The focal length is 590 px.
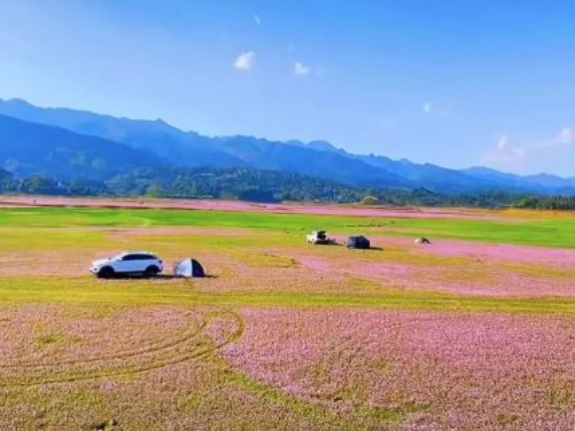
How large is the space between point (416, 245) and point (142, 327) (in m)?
52.6

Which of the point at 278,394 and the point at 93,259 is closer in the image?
the point at 278,394

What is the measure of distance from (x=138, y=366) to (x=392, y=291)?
22030 mm

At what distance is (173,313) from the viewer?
3097cm

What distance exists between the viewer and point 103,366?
2186 cm

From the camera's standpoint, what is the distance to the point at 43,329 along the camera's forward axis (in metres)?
26.7

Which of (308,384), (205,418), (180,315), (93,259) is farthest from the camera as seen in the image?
(93,259)

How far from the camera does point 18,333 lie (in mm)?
25850

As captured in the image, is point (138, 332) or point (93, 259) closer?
point (138, 332)

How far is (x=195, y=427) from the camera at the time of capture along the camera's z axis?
16604mm

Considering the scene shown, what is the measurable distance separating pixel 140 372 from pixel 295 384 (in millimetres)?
5691

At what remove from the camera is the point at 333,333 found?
89.8 ft

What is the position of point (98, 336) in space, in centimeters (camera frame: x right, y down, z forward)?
(-827, 532, 2583)

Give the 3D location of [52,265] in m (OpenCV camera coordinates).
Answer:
(-19.05, 4.10, 47.98)

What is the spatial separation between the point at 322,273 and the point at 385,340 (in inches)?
840

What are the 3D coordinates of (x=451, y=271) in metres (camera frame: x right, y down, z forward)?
(14.20, 4.85, 51.50)

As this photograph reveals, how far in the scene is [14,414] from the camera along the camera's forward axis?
1718cm

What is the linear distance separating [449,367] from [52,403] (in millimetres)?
14222

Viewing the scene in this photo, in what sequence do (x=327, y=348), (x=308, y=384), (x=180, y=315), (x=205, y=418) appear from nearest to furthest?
(x=205, y=418) < (x=308, y=384) < (x=327, y=348) < (x=180, y=315)

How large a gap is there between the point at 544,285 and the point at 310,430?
33.1 metres

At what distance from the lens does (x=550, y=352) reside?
82.7ft

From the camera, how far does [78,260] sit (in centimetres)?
5186

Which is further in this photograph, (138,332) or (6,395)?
(138,332)
